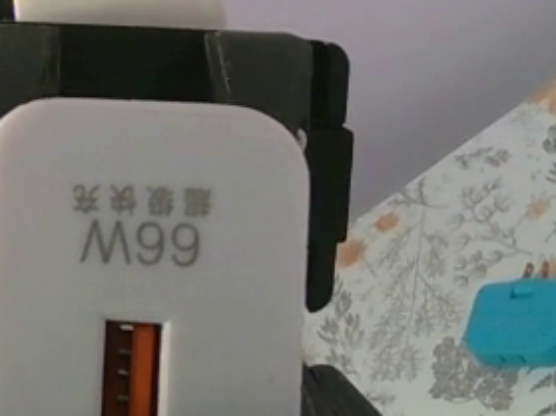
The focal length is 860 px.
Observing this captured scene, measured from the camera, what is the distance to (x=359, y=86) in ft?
2.491

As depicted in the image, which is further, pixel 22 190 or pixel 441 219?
pixel 441 219

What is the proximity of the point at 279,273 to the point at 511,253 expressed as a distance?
569 millimetres

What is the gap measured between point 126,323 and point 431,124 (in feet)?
2.389

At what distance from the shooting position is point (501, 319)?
57.6 centimetres

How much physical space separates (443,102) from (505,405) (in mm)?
307

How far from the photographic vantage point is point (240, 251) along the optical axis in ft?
0.254

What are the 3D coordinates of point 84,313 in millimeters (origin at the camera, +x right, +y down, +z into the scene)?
(-17, 9, 75)

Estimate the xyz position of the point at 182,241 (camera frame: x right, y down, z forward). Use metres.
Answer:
(-0.009, 0.003, 0.076)

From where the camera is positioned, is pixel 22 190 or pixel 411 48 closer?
pixel 22 190

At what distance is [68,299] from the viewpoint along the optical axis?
7.5cm

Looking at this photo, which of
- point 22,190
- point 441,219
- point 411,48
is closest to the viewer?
point 22,190

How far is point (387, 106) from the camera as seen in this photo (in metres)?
0.771

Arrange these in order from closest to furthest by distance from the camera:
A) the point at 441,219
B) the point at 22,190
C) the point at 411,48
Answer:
the point at 22,190, the point at 441,219, the point at 411,48

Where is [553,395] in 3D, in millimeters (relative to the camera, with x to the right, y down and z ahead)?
(151, 104, 534)

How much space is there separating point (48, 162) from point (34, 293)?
0.012 metres

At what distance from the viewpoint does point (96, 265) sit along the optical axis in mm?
75

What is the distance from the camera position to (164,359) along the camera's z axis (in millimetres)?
76

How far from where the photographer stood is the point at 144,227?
0.075m

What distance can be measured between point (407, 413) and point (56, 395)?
53.6 cm

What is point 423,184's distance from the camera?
737mm
